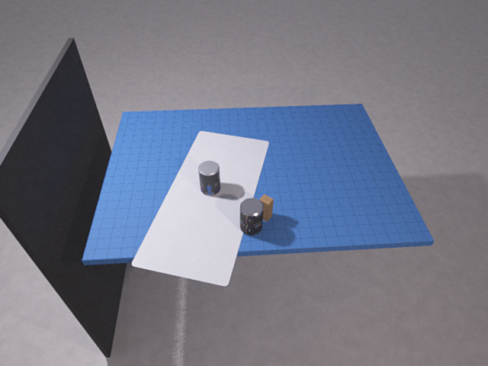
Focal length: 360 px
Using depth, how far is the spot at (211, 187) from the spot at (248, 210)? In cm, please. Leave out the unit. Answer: 21.1
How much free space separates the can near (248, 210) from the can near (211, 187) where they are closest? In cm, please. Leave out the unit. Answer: 15.3
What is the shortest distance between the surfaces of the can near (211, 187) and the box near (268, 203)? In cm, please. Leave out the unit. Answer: 17.7
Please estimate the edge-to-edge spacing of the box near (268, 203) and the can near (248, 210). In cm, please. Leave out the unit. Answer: 1.3
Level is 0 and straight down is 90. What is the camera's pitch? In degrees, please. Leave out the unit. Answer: 46
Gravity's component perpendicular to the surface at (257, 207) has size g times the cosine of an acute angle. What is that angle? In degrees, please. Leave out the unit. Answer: 1
